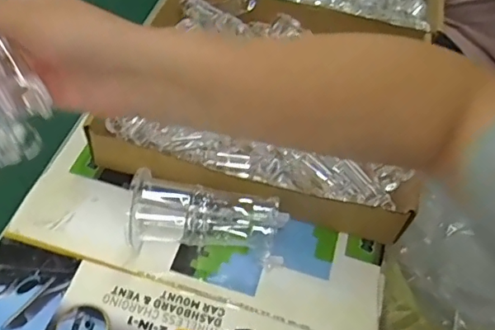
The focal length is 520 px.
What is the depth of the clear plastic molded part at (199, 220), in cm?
46.0
